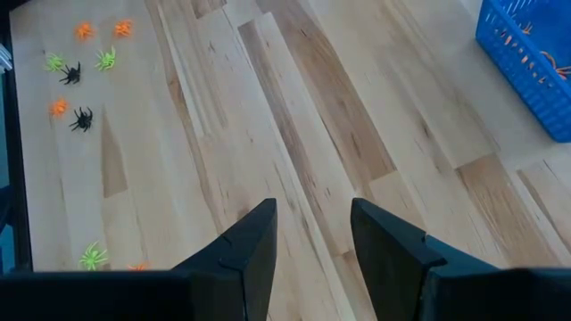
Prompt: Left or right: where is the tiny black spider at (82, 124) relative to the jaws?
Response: left

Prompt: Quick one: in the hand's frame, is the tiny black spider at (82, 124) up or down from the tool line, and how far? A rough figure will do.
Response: 1 inch down

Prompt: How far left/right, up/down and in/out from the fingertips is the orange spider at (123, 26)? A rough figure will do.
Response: 9 inches to the left, 4 inches up, 13 inches forward

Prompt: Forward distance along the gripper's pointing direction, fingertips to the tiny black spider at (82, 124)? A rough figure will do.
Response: 10 inches

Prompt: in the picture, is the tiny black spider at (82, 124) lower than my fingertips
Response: no

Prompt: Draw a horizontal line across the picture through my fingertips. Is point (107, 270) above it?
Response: no

